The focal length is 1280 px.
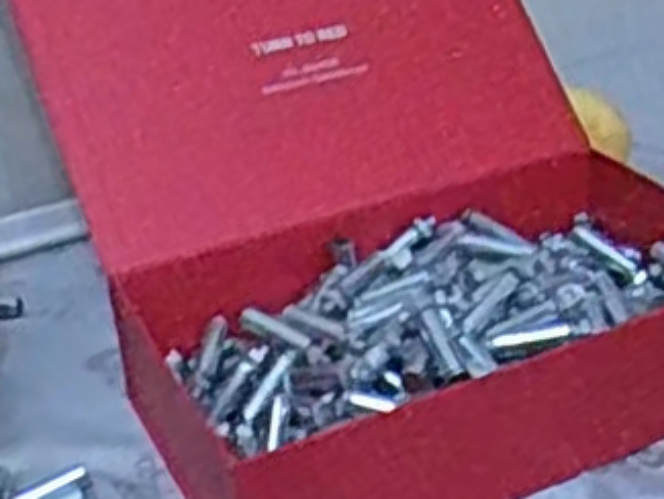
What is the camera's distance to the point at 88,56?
0.702 m

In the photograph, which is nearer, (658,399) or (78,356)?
(658,399)

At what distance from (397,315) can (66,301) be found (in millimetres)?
254

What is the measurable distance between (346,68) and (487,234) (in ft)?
0.414

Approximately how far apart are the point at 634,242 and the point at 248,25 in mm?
255

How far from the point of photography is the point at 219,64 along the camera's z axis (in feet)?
2.391

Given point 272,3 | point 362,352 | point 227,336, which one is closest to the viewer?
point 362,352

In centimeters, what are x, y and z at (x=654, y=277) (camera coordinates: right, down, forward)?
(17.8, 1.5, 69.4)

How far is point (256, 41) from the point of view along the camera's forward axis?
29.05 inches

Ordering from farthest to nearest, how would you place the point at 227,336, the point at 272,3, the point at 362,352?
1. the point at 272,3
2. the point at 227,336
3. the point at 362,352

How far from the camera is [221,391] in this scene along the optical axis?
25.52 inches

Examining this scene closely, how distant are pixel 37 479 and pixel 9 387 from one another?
3.75 inches

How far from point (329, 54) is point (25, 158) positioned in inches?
9.55

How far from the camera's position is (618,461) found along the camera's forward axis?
0.628m

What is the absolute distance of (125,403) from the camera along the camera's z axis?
688mm

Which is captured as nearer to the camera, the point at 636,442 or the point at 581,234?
the point at 636,442

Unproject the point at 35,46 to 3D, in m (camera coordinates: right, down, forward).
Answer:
(-0.158, -0.109, 0.697)

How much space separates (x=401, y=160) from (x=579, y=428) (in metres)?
0.190

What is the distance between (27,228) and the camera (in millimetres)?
839

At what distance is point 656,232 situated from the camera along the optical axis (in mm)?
708

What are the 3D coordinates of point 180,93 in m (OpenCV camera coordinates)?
(-0.083, -0.086, 0.713)

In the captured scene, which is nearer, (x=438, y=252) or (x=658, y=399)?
(x=658, y=399)

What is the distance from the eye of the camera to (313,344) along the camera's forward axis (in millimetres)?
637
